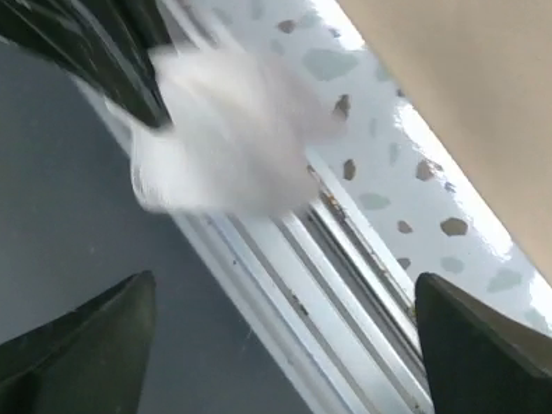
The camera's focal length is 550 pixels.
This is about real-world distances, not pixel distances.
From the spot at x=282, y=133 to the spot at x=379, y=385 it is 11.3 inches.
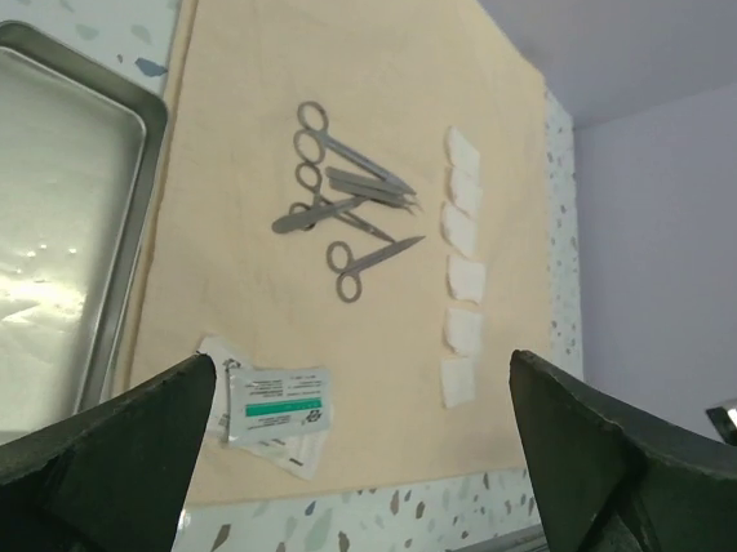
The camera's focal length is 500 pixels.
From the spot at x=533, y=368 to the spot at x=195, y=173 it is 10.7 inches.
